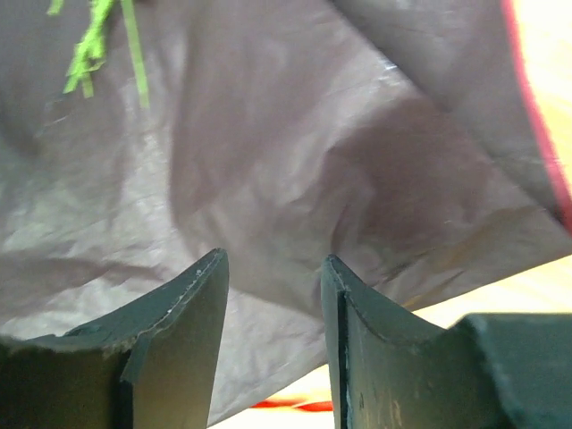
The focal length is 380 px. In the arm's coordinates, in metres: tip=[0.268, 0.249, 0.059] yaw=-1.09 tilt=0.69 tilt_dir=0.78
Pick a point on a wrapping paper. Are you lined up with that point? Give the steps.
Wrapping paper: pixel (298, 155)
Where the gripper would land if it went straight down: (298, 230)
Gap right in the picture ≈ 0.001 m
Gap up in the picture ≈ 0.037 m
Picture right, in the arm's axes = (cos(yaw), sin(yaw)) = (cos(-1.09), sin(-1.09)) = (0.462, -0.887)
Picture up, in the arm's axes = (-sin(yaw), cos(yaw)) = (0.887, 0.462)
Move = gap right × picture right + gap up × picture up = 0.001 × (0.462, -0.887) + 0.037 × (0.887, 0.462) = (0.033, 0.016) m
Target = tip + move = (0.268, 0.249) + (0.033, 0.016) = (0.301, 0.265) m
Distance to move = √(0.033² + 0.016²) = 0.037 m
Lined up (within 0.02 m)? 0.037 ≥ 0.02, so no
